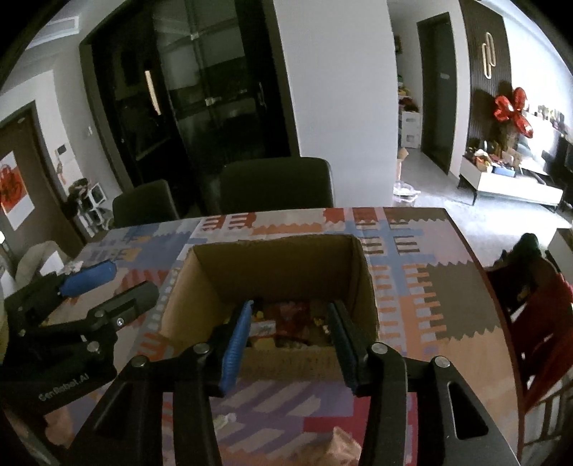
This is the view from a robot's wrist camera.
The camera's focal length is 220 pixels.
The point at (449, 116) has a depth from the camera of 180.0 centimeters.
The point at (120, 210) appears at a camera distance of 76.0 centimeters.
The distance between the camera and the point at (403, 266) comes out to 40.4 centimeters.
